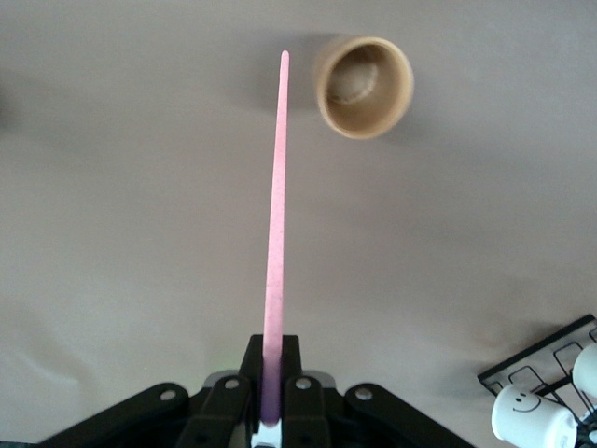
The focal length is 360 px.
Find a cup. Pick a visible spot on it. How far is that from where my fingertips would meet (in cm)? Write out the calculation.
Where the fingertips would meet: at (277, 357), depth ≈ 16.4 cm
Cup: at (361, 72), depth ≈ 40.9 cm
Ahead = object depth - fingertip depth = 40.9 - 16.4 = 24.5 cm
Right of the fingertips ≈ 8.0 cm
Down from the fingertips ≈ -23.4 cm
Straight-line distance = sqrt(ahead^2 + right^2 + down^2) = sqrt(24.5^2 + 8.0^2 + (-23.4)^2) = 34.8 cm
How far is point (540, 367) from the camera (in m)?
0.67
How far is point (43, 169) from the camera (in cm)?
46.5
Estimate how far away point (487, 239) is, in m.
0.53
